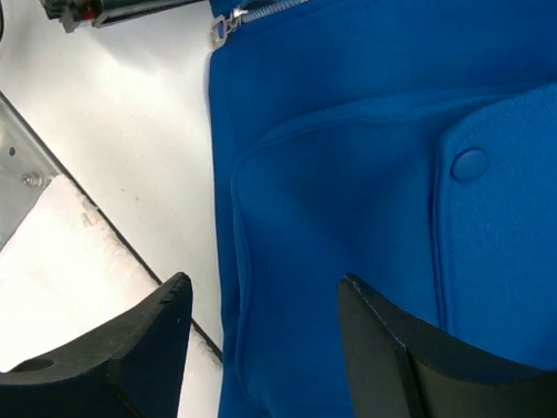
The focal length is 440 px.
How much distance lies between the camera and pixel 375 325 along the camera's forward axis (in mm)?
98

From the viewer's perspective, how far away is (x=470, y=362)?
0.073 m

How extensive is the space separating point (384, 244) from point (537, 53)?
0.101 metres

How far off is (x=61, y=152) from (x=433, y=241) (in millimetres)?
254

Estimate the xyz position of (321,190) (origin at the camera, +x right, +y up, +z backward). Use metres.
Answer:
(0.021, 0.009, -0.220)

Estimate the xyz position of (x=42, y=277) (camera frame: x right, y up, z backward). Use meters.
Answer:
(-0.169, -0.049, -0.305)

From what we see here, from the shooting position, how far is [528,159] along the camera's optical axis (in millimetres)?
180

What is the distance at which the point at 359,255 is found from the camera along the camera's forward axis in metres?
0.211

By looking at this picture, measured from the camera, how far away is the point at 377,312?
0.104 meters

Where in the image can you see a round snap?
(469, 164)

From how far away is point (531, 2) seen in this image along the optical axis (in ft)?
0.554

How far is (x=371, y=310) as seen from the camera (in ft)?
0.347

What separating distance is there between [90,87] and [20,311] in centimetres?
17.0

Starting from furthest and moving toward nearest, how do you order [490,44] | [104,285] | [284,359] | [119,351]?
[104,285], [284,359], [490,44], [119,351]

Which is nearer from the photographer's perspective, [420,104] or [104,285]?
[420,104]

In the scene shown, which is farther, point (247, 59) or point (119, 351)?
point (247, 59)

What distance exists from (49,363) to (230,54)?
0.207 meters

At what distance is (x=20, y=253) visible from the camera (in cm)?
31.0
